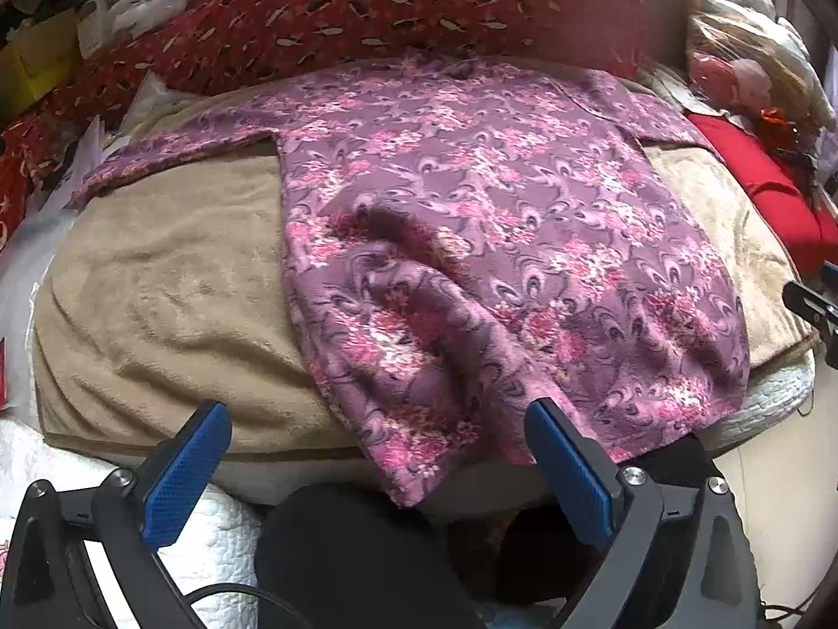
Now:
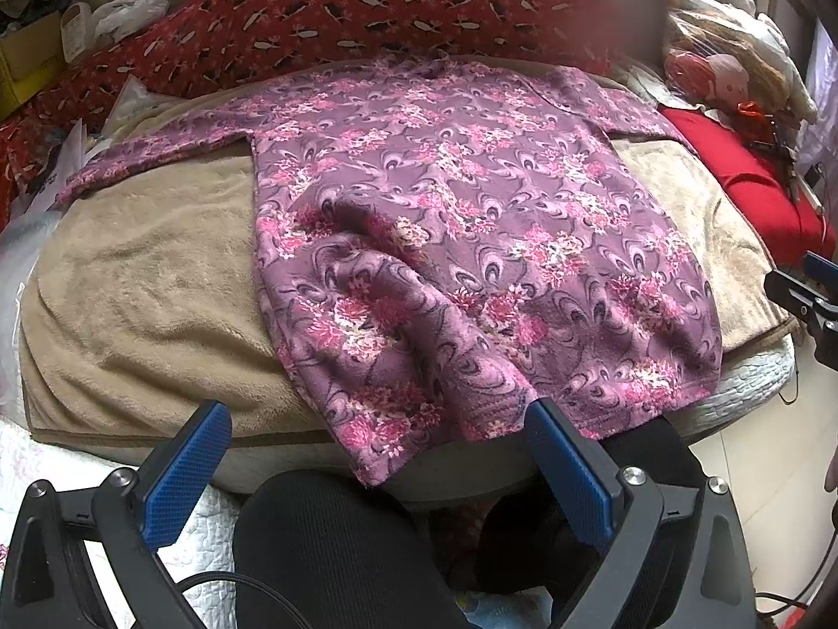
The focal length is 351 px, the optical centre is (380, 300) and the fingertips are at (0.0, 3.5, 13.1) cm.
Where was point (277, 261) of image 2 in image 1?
[309, 270]
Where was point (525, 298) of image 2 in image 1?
[566, 314]
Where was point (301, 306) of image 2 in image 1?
[336, 319]
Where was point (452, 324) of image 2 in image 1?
[498, 344]
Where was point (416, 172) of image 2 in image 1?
[453, 178]
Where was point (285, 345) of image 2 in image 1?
[318, 360]
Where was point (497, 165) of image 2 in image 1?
[533, 171]
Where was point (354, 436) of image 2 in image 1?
[390, 456]
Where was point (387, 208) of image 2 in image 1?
[427, 216]
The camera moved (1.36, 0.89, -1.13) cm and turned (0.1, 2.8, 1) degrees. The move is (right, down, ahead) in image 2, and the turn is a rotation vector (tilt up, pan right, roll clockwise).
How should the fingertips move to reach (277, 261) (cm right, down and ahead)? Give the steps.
In image 1: (309, 270)
Lens distortion: too large to triangulate
Estimated depth ~ 24.3 cm
Right of the camera ~ -7.4 cm
Down from the camera ~ -2.8 cm
Offset = (right, down, depth) - fingertips = (-7.4, -2.8, 24.3) - (0.0, 3.5, 13.1) = (-7.4, -6.3, 11.2) cm
Between the fingers? no
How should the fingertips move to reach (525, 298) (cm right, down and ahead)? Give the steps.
In image 1: (566, 314)
Lens distortion: too large to triangulate
Estimated depth ~ 22.9 cm
Right of the camera ~ 10.1 cm
Down from the camera ~ -0.1 cm
Offset = (right, down, depth) - fingertips = (10.1, -0.1, 22.9) - (0.0, 3.5, 13.1) = (10.1, -3.6, 9.8) cm
Between the fingers? no
